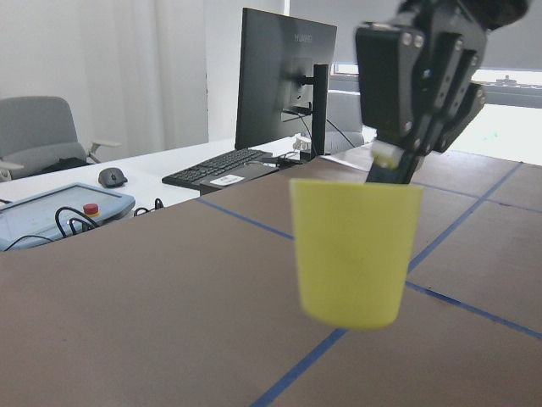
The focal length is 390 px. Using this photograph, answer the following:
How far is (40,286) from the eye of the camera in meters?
0.460

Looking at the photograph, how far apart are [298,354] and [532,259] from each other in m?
0.394

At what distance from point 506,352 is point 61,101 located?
87.07 inches

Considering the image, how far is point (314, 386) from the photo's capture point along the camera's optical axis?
0.335 m

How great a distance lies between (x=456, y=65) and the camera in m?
0.245

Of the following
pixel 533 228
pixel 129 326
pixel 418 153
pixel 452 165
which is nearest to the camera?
pixel 418 153

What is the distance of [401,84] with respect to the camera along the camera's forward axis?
0.232m

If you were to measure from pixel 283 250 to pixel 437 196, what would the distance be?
39.8cm

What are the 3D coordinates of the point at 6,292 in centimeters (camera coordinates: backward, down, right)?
(-44.6, 10.0, -30.1)

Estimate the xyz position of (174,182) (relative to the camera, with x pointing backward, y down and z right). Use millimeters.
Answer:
(-1088, -62, -268)

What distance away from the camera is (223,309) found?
43.0 cm

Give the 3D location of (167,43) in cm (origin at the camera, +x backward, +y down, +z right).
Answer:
(-229.2, -94.2, -60.5)

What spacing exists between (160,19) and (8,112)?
0.978m

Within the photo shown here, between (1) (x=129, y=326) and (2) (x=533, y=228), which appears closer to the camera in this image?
(1) (x=129, y=326)

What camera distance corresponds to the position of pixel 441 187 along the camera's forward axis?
0.832 m

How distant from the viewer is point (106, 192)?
0.954m

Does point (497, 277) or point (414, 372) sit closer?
point (414, 372)

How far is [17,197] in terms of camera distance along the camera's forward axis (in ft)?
3.165

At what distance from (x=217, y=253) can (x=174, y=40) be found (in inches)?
80.81

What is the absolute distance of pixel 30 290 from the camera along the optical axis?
0.450m

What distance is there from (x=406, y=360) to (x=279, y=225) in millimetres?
311

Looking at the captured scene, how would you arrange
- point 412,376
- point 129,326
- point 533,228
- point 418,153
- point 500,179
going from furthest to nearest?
point 500,179 → point 533,228 → point 129,326 → point 412,376 → point 418,153

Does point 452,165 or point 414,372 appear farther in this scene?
point 452,165
